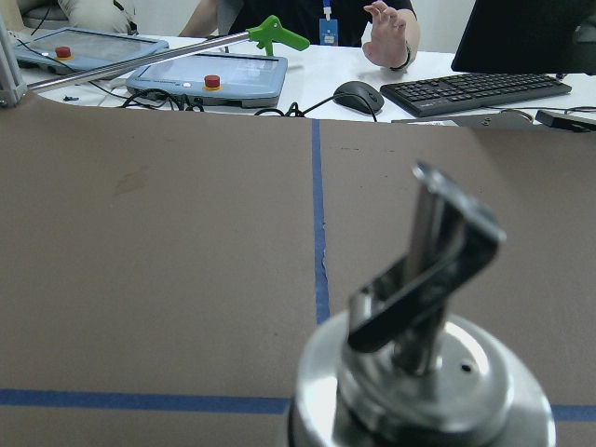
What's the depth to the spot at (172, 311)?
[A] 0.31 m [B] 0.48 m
A
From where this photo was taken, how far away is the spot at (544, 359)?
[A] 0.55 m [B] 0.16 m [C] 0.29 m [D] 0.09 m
C
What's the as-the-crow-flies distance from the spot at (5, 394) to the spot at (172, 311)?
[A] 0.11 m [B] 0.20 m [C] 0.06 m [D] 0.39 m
A
